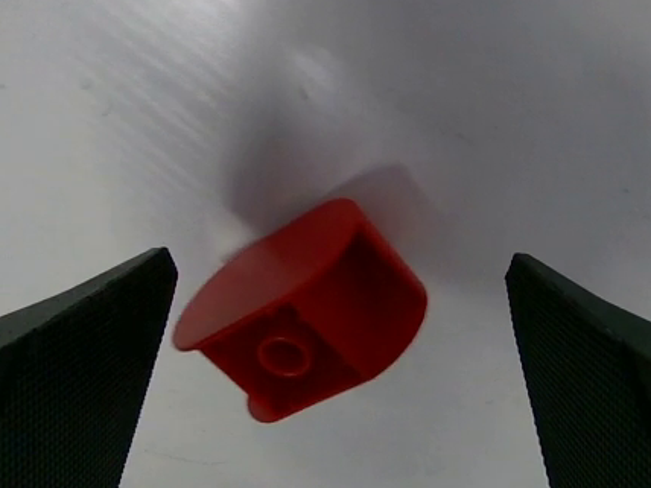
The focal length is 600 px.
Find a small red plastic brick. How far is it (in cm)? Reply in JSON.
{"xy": [314, 309], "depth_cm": 13.5}
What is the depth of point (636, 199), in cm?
15.4
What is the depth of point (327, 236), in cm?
14.5
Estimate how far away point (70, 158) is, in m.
0.167
